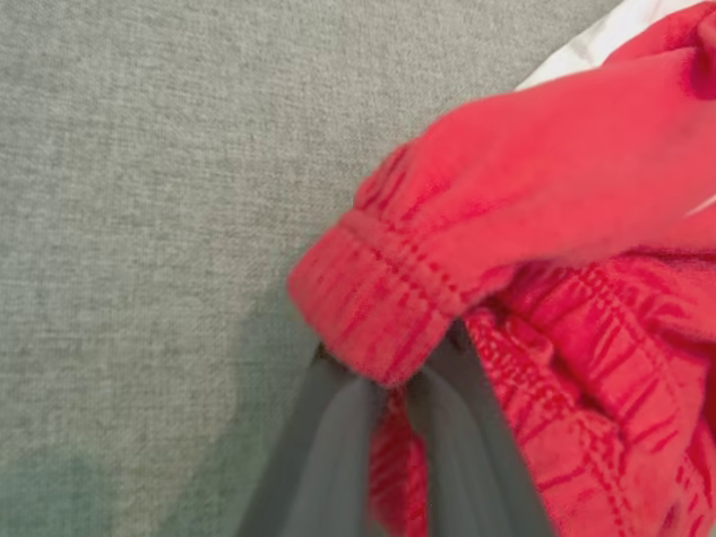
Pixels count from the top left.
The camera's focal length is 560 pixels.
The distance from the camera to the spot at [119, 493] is 10 cm.
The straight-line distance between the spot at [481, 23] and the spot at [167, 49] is 10 cm.
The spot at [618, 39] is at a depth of 19 cm.
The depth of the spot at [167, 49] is 12 cm.
